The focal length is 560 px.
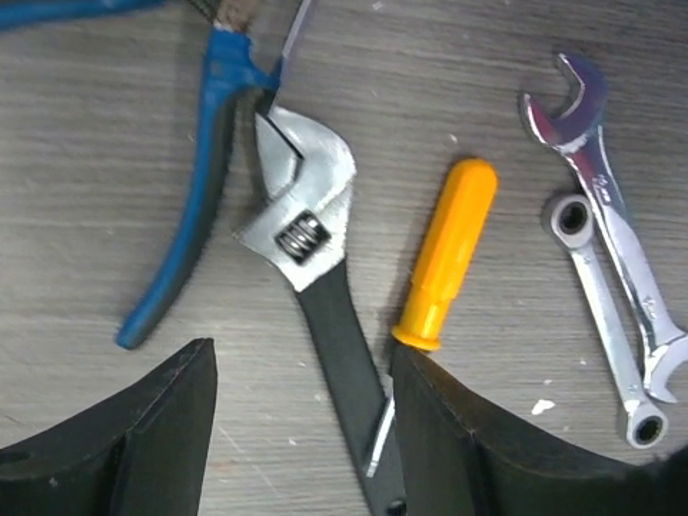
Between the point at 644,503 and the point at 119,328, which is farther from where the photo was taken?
the point at 119,328

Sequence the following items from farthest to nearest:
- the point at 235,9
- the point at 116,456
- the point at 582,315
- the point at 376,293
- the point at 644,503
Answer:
the point at 582,315
the point at 376,293
the point at 235,9
the point at 116,456
the point at 644,503

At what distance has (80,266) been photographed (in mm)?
191

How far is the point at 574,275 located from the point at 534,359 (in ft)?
0.133

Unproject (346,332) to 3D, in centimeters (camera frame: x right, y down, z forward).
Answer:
(0.1, 2.9, 21.7)

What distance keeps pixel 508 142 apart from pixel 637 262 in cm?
8.0

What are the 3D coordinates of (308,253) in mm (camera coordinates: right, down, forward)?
(-13, -1, 204)

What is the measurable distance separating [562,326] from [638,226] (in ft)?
0.173

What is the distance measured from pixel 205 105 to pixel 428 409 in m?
0.116

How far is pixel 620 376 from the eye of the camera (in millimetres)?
258

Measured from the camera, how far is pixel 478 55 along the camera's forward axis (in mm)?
210

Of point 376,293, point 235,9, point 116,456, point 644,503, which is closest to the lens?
point 644,503

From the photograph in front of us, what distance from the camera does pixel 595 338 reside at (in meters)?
0.256

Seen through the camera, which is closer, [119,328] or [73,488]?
[73,488]

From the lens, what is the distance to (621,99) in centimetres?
22.9

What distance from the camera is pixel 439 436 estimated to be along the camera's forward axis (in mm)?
98

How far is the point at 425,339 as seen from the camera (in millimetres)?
215

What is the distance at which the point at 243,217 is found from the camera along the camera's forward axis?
20.2 centimetres

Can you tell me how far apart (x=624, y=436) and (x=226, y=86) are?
0.791ft

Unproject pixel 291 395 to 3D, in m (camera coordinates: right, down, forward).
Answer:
(-0.022, 0.056, 0.225)

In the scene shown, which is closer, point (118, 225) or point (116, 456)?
point (116, 456)

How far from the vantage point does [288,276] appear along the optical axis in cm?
20.5

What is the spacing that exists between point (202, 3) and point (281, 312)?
10.9 centimetres
